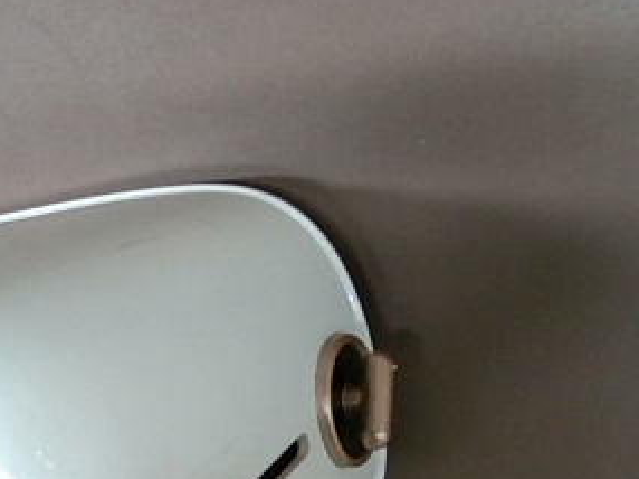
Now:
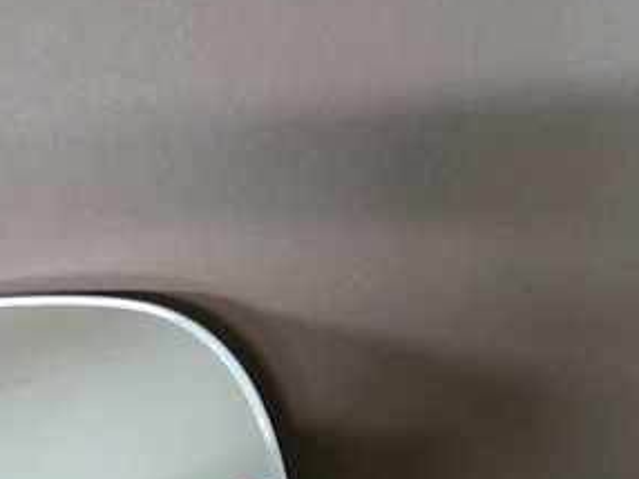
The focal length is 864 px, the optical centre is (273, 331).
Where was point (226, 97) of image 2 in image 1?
out of view
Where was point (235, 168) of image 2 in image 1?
[303, 55]
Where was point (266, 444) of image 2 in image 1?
[350, 303]
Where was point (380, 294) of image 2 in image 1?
[445, 157]
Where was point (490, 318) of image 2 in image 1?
[548, 169]
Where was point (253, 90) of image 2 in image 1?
out of view
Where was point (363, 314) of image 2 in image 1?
[429, 178]
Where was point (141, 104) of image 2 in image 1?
[210, 3]
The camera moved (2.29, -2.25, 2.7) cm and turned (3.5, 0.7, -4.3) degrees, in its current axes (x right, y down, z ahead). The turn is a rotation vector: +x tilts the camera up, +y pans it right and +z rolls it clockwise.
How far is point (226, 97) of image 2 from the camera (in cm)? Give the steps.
Match in image 1: out of view, so can't triangulate
Depth ≈ 24.5 cm
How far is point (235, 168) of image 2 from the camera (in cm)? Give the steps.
Match in image 1: (303, 55)
Lens distortion: small
Without the rotation = (303, 55) rotated by (-3.5, -0.7, 4.3) degrees = (310, 115)
Parallax in x = 310 − 235 = 75 px
Pixels from centre = 310 − 273 = 37 px
Depth = (focal length × move right − pixels from centre × move ahead) / parallax = (864 × 2.29 − 37 × 2.7) / 75 = (1978.56 − 99.9) / 75 = 1878.66 / 75 = 25.0 cm
